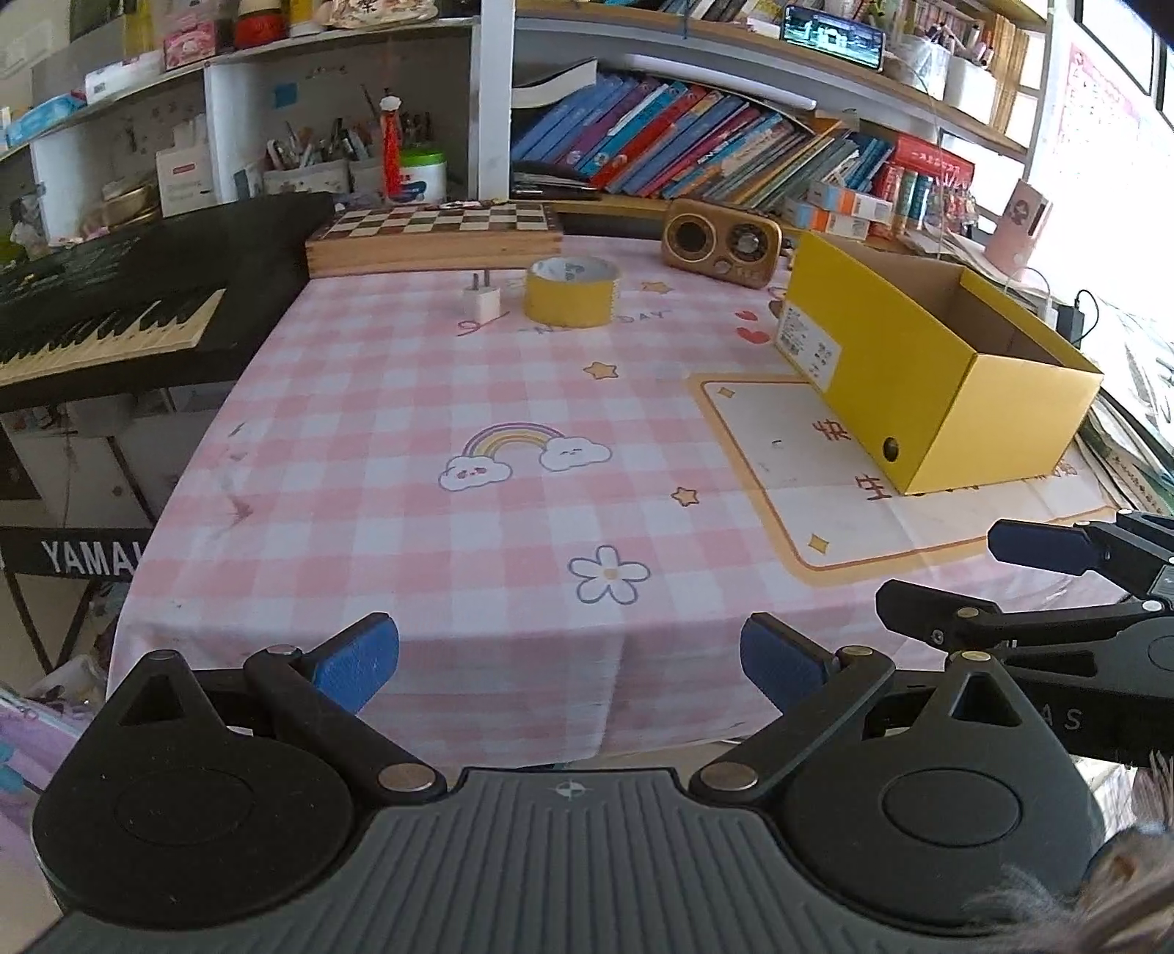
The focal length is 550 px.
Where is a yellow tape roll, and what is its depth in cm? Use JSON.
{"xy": [571, 290], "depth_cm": 44.0}
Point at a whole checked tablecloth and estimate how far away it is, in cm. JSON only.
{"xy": [439, 410], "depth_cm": 36.1}
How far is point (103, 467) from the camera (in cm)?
85.4
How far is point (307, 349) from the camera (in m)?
0.418
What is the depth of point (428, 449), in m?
0.331
